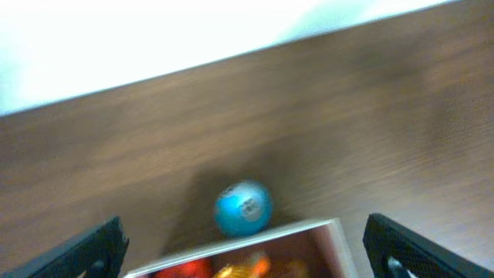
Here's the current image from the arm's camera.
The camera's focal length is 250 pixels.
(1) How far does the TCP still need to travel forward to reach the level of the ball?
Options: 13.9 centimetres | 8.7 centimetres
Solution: 13.9 centimetres
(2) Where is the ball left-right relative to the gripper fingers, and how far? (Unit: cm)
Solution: right 0.6 centimetres
